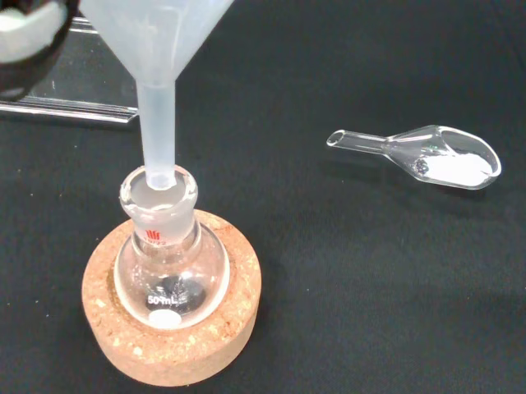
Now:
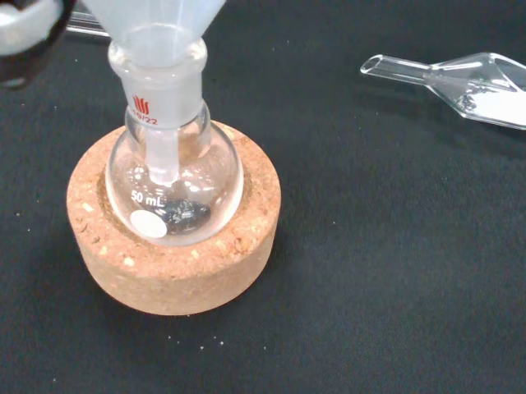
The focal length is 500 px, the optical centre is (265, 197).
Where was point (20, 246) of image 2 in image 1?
[41, 331]
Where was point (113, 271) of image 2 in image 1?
[125, 358]
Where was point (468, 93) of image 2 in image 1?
[422, 157]
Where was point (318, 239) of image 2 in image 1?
[295, 306]
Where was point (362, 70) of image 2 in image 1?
[328, 143]
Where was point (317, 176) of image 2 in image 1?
[292, 245]
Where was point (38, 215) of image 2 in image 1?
[54, 301]
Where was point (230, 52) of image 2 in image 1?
[212, 128]
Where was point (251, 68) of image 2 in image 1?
[231, 143]
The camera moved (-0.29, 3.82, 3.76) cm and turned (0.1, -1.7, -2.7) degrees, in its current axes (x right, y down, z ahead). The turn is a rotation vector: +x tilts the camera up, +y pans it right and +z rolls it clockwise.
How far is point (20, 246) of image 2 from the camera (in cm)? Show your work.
Same point in image 1: (41, 331)
Lens distortion: small
Corrected for the turn = (41, 331) rotated by (-0.1, 1.7, 2.7) degrees = (53, 320)
Shift in y = 320 - 246 = 74 px
Pixels from centre = 320 - 197 = 123 px
Depth = (focal length × move down - pixels from centre × move ahead) / shift = (500 × 3.82 - 123 × 3.76) / 74 = (1910 - 462.48) / 74 = 1447.52 / 74 = 19.6 cm
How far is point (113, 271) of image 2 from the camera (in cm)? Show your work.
Same point in image 1: (125, 358)
Lens distortion: small
Corrected for the turn = (125, 358) rotated by (-0.1, 1.7, 2.7) degrees = (133, 351)
Shift in y = 351 - 271 = 80 px
Pixels from centre = 351 - 197 = 154 px
Depth = (focal length × move down - pixels from centre × move ahead) / shift = (500 × 3.82 - 154 × 3.76) / 80 = (1910 - 579.04) / 80 = 1330.96 / 80 = 16.6 cm
